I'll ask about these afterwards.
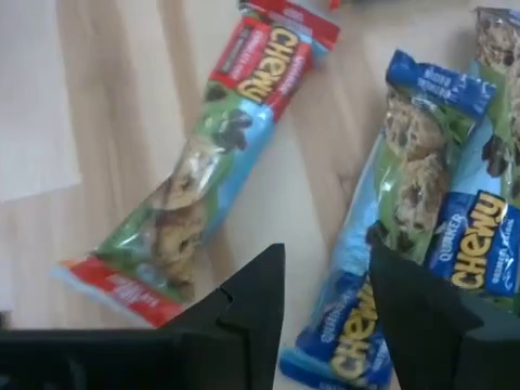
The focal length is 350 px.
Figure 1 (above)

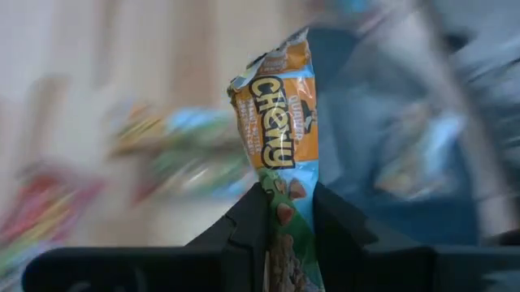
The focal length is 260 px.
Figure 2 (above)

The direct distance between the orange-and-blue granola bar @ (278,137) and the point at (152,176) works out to thirteen centimetres.
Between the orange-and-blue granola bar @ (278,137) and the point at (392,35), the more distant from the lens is the point at (392,35).
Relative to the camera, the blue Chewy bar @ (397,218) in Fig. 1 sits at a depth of eleven centimetres.
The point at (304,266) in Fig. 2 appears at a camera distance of eight centimetres.
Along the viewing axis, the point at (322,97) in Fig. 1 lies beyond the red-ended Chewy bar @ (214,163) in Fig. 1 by two centimetres.
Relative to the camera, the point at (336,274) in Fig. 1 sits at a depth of eleven centimetres.
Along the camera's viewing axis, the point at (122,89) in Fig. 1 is fifteen centimetres out.
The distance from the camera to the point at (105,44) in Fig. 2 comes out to twenty-two centimetres.
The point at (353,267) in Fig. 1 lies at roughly eleven centimetres from the camera.
